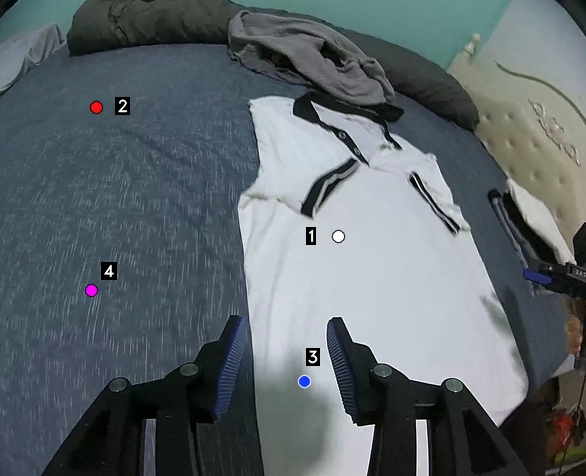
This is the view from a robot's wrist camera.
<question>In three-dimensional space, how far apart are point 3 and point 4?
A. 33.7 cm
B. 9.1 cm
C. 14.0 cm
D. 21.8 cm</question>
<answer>D</answer>
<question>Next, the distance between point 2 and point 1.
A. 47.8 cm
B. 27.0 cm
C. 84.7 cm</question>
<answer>A</answer>
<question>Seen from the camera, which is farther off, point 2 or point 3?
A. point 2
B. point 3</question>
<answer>A</answer>
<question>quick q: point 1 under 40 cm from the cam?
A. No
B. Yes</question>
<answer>B</answer>
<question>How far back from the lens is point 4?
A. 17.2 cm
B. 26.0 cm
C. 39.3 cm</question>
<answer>A</answer>
